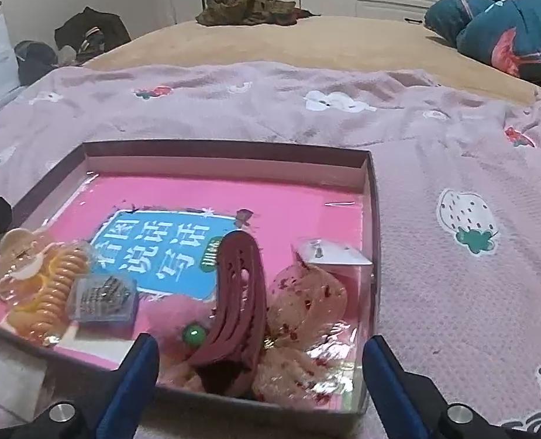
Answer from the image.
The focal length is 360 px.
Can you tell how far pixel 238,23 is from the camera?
Pixel 238,23 sits about 126 cm away.
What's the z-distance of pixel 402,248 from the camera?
Approximately 25 cm.
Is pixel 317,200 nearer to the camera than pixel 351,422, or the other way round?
It's pixel 351,422.
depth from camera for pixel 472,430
Approximately 6 cm.
